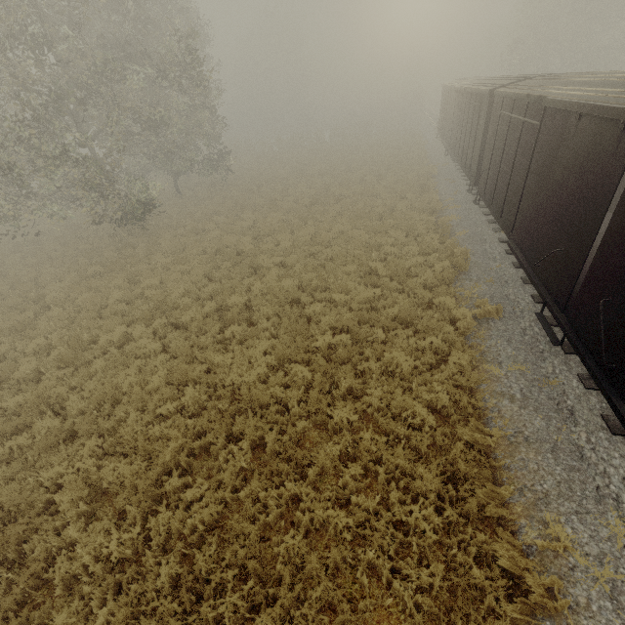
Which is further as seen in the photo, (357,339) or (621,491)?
(357,339)

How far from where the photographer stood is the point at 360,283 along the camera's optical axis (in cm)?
1166

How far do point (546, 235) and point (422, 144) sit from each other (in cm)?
2906

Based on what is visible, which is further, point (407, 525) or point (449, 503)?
point (449, 503)

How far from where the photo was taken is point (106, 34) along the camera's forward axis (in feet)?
56.9

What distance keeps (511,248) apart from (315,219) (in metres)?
10.6

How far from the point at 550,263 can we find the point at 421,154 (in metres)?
25.4

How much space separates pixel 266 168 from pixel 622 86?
92.8 ft

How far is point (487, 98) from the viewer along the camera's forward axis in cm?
1262

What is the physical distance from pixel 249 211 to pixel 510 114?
1451 centimetres

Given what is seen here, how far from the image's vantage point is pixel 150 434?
270 inches

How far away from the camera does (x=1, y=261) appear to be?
1725 centimetres

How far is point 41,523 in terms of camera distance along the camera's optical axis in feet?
19.0

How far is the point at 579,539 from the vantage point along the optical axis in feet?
14.7

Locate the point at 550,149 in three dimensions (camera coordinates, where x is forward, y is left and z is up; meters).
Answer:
(7.22, -5.50, 3.76)

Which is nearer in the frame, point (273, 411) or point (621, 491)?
point (621, 491)

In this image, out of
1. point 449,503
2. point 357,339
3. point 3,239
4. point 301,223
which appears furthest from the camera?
point 3,239

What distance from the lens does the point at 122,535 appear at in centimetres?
511

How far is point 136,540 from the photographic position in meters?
5.49

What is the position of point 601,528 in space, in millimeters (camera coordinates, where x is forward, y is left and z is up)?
(4559, -4210, -3155)

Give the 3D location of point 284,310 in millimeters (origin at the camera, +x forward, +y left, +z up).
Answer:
(10711, 954, 84)

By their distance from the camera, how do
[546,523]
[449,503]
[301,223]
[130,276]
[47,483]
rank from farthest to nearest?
[301,223] → [130,276] → [47,483] → [449,503] → [546,523]
